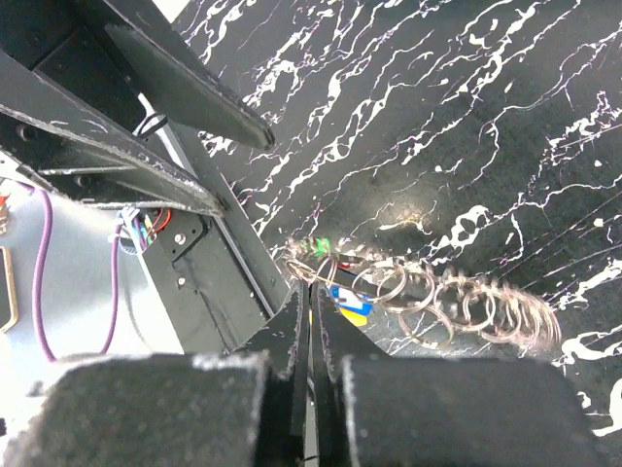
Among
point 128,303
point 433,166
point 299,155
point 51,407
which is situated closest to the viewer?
point 51,407

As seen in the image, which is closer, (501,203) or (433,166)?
(501,203)

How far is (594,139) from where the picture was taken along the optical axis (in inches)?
12.20

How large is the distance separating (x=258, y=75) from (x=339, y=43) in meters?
0.12

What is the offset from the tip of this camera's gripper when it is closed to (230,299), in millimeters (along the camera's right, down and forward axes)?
(-97, 52, 296)

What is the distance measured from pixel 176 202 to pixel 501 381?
0.498 ft

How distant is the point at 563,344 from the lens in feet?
0.97

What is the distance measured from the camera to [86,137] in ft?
0.43

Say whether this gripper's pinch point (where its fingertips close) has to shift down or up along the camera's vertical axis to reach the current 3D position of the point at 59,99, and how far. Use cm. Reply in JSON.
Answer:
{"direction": "up", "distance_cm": 6.6}

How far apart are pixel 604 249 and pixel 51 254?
2.436 ft

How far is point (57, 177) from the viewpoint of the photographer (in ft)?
0.56

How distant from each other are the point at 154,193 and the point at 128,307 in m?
0.42

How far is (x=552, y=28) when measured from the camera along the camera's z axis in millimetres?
339

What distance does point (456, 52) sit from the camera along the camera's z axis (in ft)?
1.23

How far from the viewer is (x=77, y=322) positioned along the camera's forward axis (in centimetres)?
56.8

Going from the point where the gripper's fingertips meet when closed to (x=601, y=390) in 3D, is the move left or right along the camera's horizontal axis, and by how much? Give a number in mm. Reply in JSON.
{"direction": "right", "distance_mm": 26}

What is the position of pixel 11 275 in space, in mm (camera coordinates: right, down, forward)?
(-534, 67, 662)

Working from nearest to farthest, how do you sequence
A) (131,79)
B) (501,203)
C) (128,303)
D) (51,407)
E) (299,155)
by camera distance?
(51,407), (131,79), (501,203), (299,155), (128,303)

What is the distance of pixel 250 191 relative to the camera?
463 millimetres

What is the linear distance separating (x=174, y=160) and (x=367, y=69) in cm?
29.1

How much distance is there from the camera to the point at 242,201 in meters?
0.47

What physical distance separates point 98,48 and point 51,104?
2.03 inches

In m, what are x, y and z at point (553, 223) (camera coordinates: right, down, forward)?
(0.198, -0.012, 0.313)

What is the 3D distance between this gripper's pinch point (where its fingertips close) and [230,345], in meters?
0.07

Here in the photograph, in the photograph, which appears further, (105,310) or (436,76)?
(105,310)

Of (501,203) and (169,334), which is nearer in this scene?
(501,203)

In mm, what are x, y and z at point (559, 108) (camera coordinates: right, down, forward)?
(211, -112, 325)
